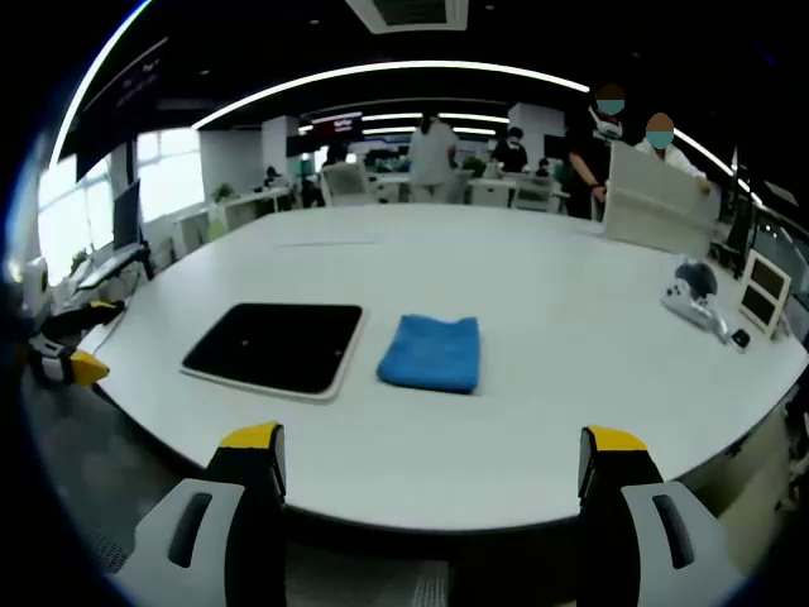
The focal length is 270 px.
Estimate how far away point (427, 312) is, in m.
0.353
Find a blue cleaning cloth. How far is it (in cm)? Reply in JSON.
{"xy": [434, 354], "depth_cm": 26.6}
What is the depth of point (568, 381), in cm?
23.8
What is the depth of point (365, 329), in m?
0.321
